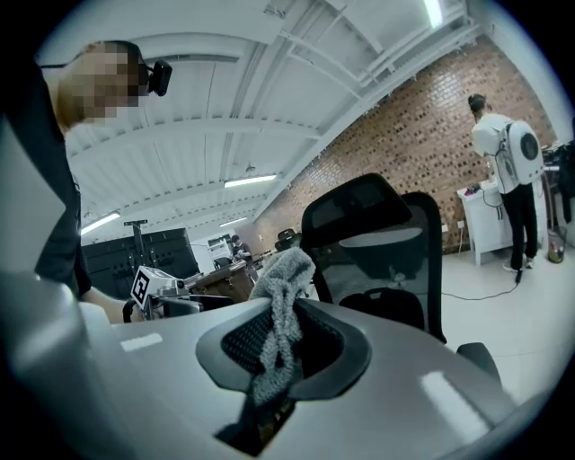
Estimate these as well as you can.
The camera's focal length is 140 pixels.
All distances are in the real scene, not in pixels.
est. distance point (305, 144) to point (335, 202): 10 feet
point (292, 206) range from camera: 12 feet
deeper object, point (179, 163) vs point (174, 242): Point (179, 163)
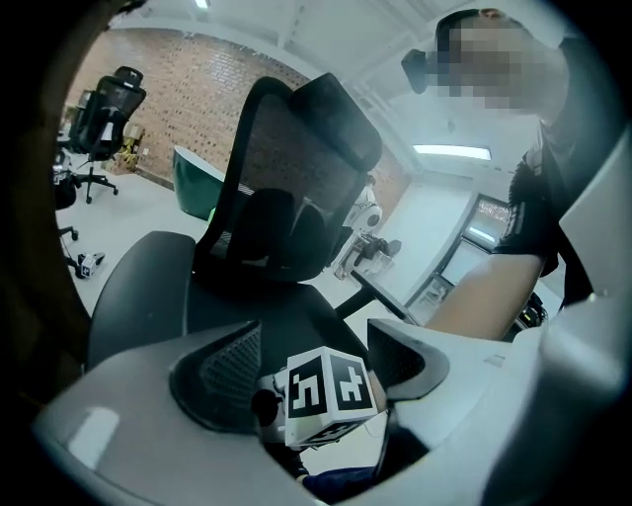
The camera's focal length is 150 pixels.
est. distance point (338, 205) to point (358, 256): 7 feet
point (400, 287) range from camera: 8 feet
deeper object, point (406, 149) vs point (396, 188): Point (396, 188)
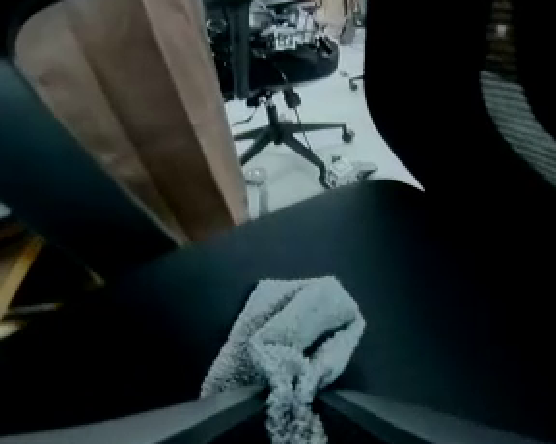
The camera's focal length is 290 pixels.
est. distance the brown panel near (118, 0) to point (277, 134): 3 feet
the brown panel near (118, 0) range from camera: 1 foot
deeper object, point (294, 124) vs point (174, 26): Point (294, 124)
